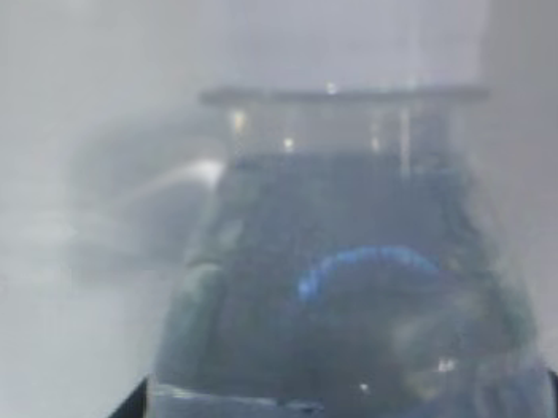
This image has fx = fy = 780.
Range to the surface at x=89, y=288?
0.152 metres

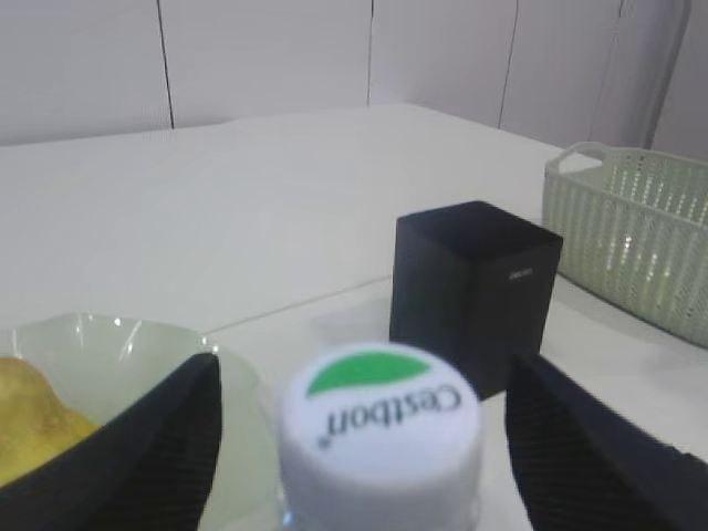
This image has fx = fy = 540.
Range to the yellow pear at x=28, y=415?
0.226 metres

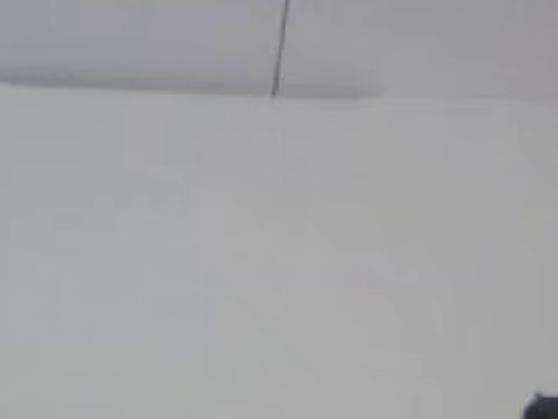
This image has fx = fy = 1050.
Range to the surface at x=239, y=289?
0.616 metres

